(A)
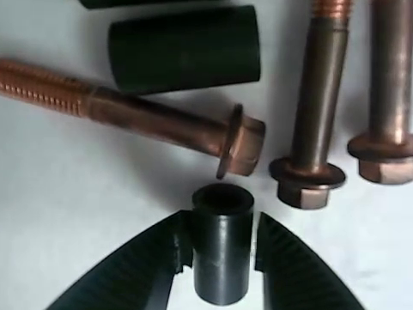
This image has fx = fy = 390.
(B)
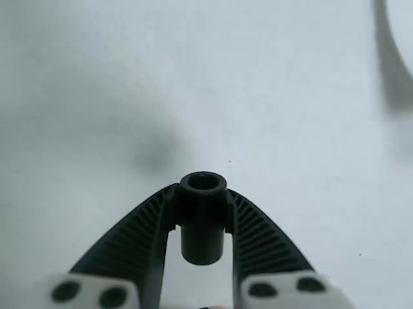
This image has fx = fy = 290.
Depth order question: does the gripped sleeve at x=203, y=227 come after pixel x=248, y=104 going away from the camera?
No
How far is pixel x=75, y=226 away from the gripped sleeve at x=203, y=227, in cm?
The direct distance between pixel x=75, y=226 and the gripped sleeve at x=203, y=227 works out to 11.3 centimeters.
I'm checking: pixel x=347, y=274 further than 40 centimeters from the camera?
No
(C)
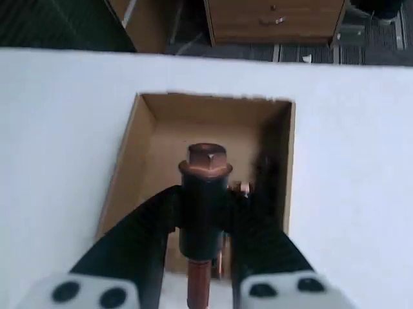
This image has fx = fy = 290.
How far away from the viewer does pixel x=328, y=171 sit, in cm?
From the look of it, pixel x=328, y=171 is 28.4 centimeters from the camera.
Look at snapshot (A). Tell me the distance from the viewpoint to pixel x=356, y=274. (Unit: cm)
From the lens, pixel x=356, y=274 is about 13.0 centimeters away.
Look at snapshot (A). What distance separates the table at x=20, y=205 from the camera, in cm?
Looking through the camera, the table at x=20, y=205 is about 12.7 centimeters away.
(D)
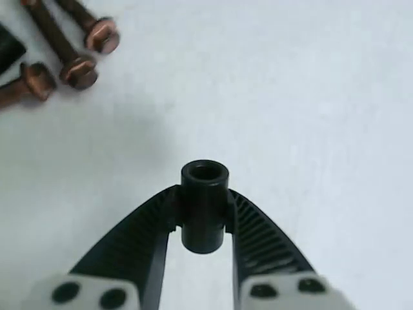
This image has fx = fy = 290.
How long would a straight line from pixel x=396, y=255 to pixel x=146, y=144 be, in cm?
distance from pixel x=396, y=255 to pixel x=146, y=144 is roughly 17.8 centimeters
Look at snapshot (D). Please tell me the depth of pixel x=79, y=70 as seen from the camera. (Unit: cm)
The image puts pixel x=79, y=70 at a depth of 15.3 centimeters.
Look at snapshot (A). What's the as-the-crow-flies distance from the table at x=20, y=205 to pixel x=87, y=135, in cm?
The real-world distance between the table at x=20, y=205 and pixel x=87, y=135 is approximately 3.5 centimeters.
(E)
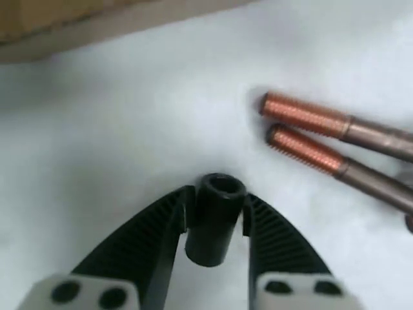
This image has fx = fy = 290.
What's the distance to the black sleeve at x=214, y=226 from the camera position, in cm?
The range from the camera to the black sleeve at x=214, y=226 is 11.3 centimeters.
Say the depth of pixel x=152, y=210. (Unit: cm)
From where the picture was taken, pixel x=152, y=210 is about 10.9 centimeters away.
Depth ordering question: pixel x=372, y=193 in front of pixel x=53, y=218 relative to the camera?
Yes
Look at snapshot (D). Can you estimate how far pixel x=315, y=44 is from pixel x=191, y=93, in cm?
The distance of pixel x=191, y=93 from pixel x=315, y=44 is about 8.8 centimeters.
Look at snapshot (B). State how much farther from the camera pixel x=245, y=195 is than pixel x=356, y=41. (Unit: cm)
The range offset of pixel x=245, y=195 beyond pixel x=356, y=41 is 4.0 centimeters.
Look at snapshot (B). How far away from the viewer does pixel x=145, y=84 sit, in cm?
Seen from the camera, pixel x=145, y=84 lies at a depth of 15.1 centimeters.
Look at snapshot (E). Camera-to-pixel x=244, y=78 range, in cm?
The range from the camera to pixel x=244, y=78 is 10.0 centimeters.
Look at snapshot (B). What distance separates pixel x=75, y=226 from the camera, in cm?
Looking through the camera, pixel x=75, y=226 is about 19.4 centimeters away.
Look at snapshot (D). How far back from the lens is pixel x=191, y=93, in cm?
From the lens, pixel x=191, y=93 is about 17.7 centimeters away.
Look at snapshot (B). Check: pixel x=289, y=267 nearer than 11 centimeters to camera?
Yes
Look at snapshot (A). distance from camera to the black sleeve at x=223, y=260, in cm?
From where the picture was taken, the black sleeve at x=223, y=260 is about 11.1 centimeters away.
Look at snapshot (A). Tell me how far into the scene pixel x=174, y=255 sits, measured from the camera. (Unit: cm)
In camera coordinates, pixel x=174, y=255 has a depth of 11.4 centimeters.
